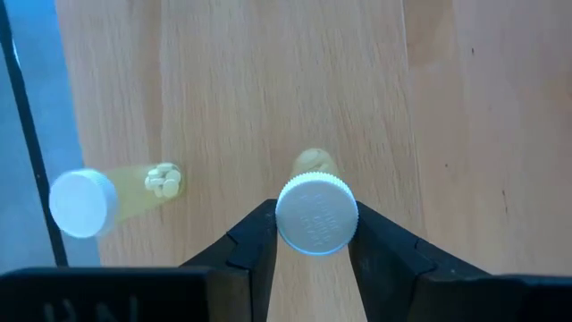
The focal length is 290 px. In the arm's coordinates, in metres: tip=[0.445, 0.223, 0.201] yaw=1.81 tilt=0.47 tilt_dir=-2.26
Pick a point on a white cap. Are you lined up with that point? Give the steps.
White cap: at (316, 207)
Spot straight below the gripper: (315, 214)
Gap right in the picture ≈ 0.004 m
Gap up in the picture ≈ 0.005 m
Picture right, in the arm's axes = (cos(yaw), sin(yaw)) = (cos(1.81), sin(1.81)) = (-0.237, 0.972)
Picture up, in the arm's axes = (-sin(yaw), cos(yaw)) = (-0.972, -0.237)
Move = gap right · picture right + gap up · picture up = 0.004 · (-0.237, 0.972) + 0.005 · (-0.972, -0.237) = (-0.006, 0.003) m
New position = tip + move = (0.445, 0.223) + (-0.006, 0.003) = (0.439, 0.226) m
Length of the move = √((-0.006)² + 0.003²) = 0.007 m
Lined up (within 0.02 m)? 0.007 < 0.02, so yes
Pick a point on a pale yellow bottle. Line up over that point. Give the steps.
Pale yellow bottle: at (98, 198)
Spot straight below the gripper: (315, 214)
Gap right in the picture ≈ -0.084 m
Gap up in the picture ≈ 0.006 m
Picture right, in the arm's axes = (cos(yaw), sin(yaw)) = (cos(1.81), sin(1.81)) = (-0.237, 0.972)
Picture up, in the arm's axes = (-sin(yaw), cos(yaw)) = (-0.972, -0.237)
Move = gap right · picture right + gap up · picture up = -0.084 · (-0.237, 0.972) + 0.006 · (-0.972, -0.237) = (0.014, -0.083) m
New position = tip + move = (0.445, 0.223) + (0.014, -0.083) = (0.459, 0.140) m
Length of the move = √(0.014² + (-0.083)²) = 0.084 m
Lined up before moving (within 0.02 m)? 0.084 ≥ 0.02, so no
